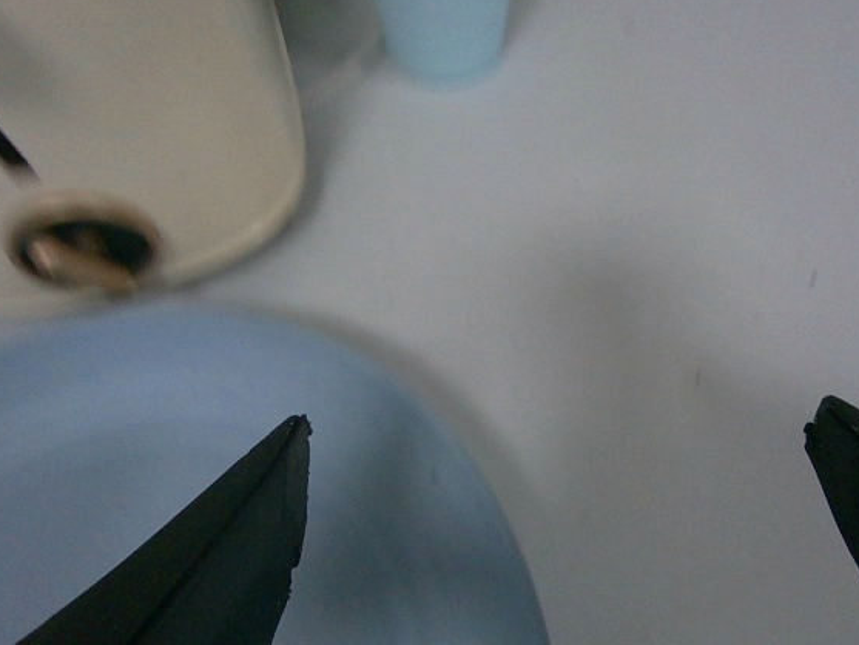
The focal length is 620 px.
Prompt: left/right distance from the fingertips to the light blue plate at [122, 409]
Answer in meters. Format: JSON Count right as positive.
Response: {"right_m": -0.12}

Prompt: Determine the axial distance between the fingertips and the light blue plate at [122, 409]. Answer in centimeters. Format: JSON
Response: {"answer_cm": 7}

